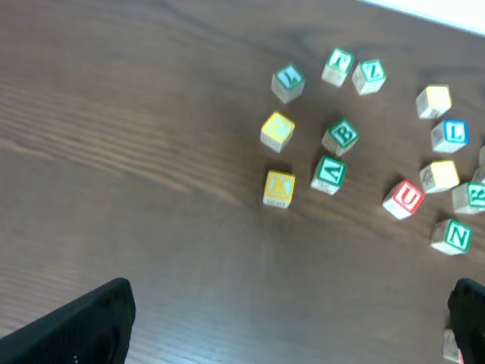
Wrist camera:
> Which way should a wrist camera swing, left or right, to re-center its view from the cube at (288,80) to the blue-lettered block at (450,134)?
right
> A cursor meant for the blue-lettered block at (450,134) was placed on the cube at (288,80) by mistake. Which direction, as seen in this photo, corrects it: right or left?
right
